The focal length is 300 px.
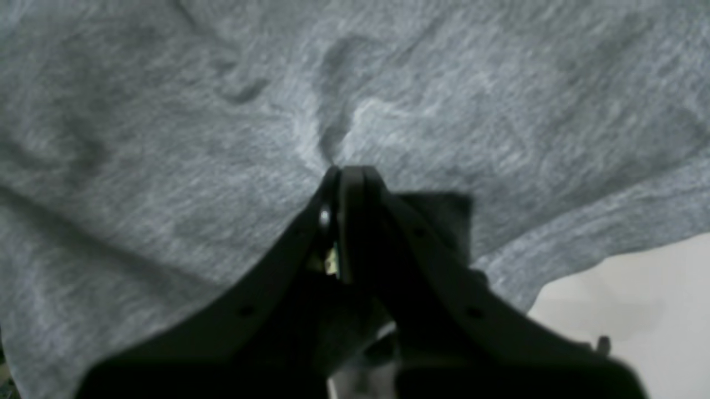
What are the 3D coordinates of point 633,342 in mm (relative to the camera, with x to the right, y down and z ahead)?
(110, 57, 118)

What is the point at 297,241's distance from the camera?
8.1 centimetres

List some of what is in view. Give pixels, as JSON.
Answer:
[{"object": "t-shirt", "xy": [167, 138]}]

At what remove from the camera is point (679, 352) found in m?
0.118

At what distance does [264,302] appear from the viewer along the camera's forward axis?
0.061m

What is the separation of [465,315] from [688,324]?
0.126 m

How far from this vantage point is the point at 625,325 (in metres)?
0.117

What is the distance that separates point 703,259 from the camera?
0.109m

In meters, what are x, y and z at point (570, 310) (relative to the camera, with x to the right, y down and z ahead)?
(0.082, 0.042, 0.116)

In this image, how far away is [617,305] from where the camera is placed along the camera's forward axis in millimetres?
115

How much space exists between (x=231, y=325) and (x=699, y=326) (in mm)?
169

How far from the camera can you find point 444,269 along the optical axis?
7.0 centimetres

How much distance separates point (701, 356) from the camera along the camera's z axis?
4.65 inches
